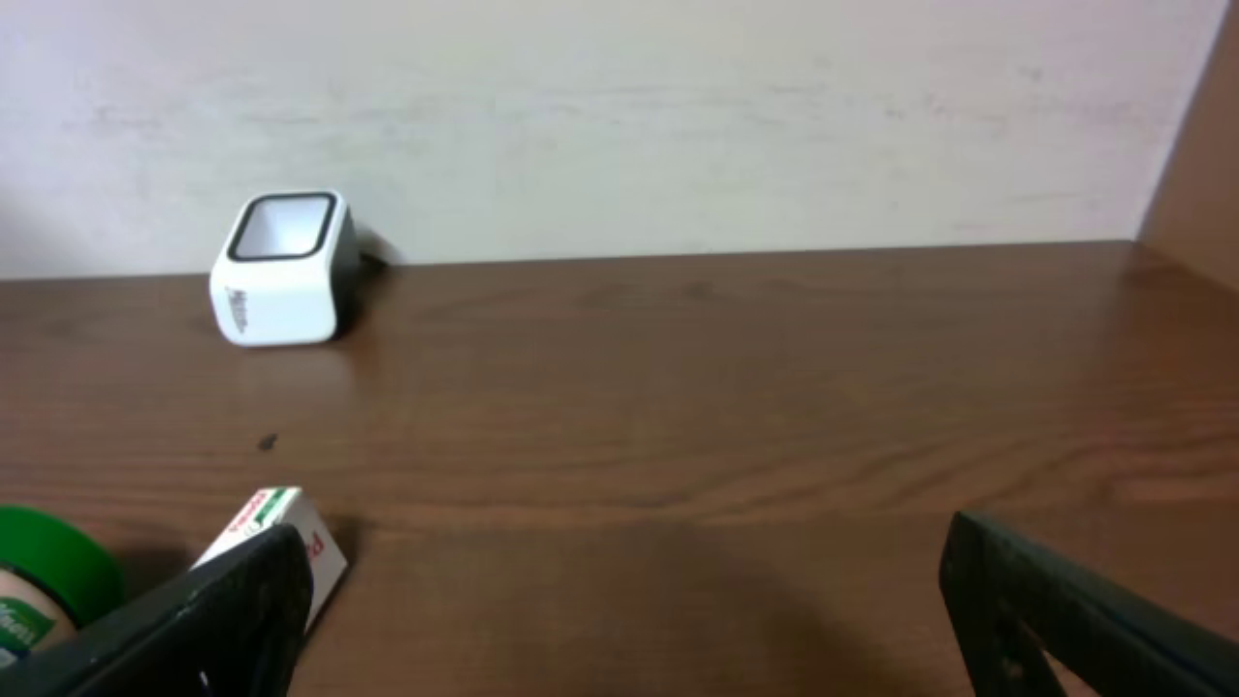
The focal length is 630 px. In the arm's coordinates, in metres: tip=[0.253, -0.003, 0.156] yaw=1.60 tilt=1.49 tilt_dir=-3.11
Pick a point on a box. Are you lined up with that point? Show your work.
Box: at (277, 504)
Where the gripper would land if lowered vertically: below the picture
Offset right in the picture ≈ -0.148 m
Offset up in the picture ≈ 0.130 m
Picture right, in the arm's axes = (cos(yaw), sin(yaw)) = (cos(1.60), sin(1.60)) = (-0.029, 1.000)
Picture up, in the arm's axes = (-sin(yaw), cos(yaw)) = (-1.000, -0.029)
Move = offset right × picture right + offset up × picture up = -0.148 × (-0.029, 1.000) + 0.130 × (-1.000, -0.029) = (-0.126, -0.152) m
Goal = tip + move = (0.253, -0.003) + (-0.126, -0.152) = (0.127, -0.155) m
Distance to move = √((-0.126)² + (-0.152)²) = 0.197 m
Lined up (within 0.02 m)? 0.197 ≥ 0.02, so no
